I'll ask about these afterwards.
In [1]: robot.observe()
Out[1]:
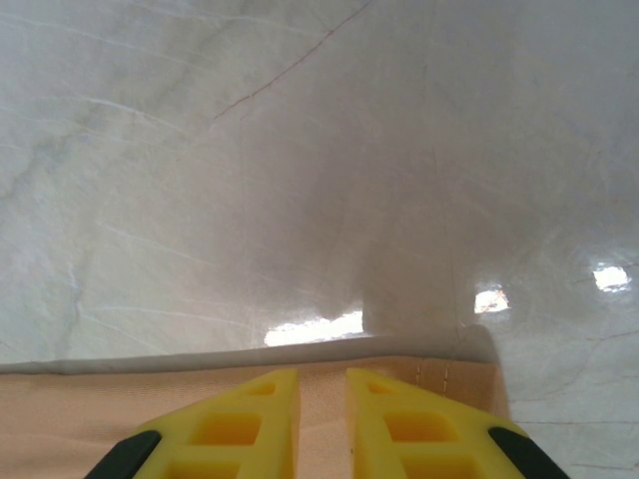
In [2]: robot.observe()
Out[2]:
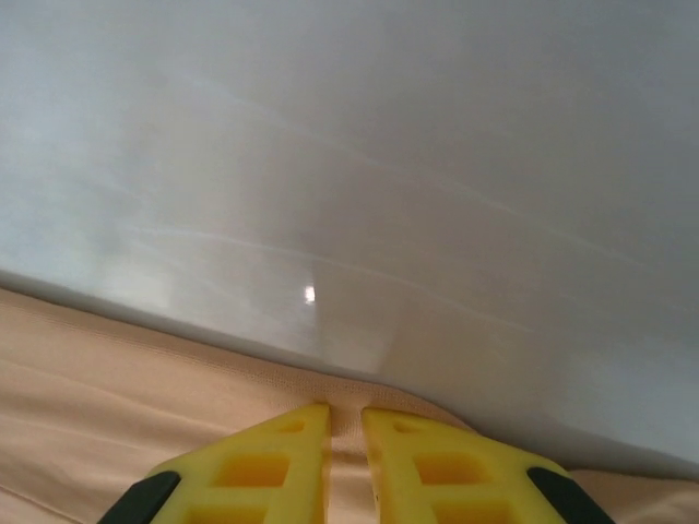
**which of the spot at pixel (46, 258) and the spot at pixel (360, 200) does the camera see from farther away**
Between the spot at pixel (46, 258) and the spot at pixel (360, 200), the more distant from the lens is the spot at pixel (46, 258).

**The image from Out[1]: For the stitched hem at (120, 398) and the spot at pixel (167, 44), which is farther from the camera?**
Of the stitched hem at (120, 398) and the spot at pixel (167, 44), the one with the larger depth is the stitched hem at (120, 398).

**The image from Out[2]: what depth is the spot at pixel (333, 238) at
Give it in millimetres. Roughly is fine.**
Along the camera's viewing axis, the spot at pixel (333, 238) is 67 millimetres out.

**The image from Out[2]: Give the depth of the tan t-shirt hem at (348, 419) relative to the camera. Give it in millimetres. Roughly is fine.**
The tan t-shirt hem at (348, 419) appears at a camera distance of 87 millimetres.

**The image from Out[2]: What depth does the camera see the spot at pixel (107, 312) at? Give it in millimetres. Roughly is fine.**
The spot at pixel (107, 312) appears at a camera distance of 98 millimetres.

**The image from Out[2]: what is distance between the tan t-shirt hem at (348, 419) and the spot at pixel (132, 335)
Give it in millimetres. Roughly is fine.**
Going straight from the tan t-shirt hem at (348, 419) to the spot at pixel (132, 335) covers 50 millimetres.

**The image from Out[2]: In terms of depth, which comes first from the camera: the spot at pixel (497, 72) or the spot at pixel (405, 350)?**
Of the spot at pixel (497, 72) and the spot at pixel (405, 350), the shallower in depth is the spot at pixel (497, 72).

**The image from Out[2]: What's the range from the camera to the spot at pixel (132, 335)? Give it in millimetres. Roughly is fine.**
The spot at pixel (132, 335) appears at a camera distance of 93 millimetres.

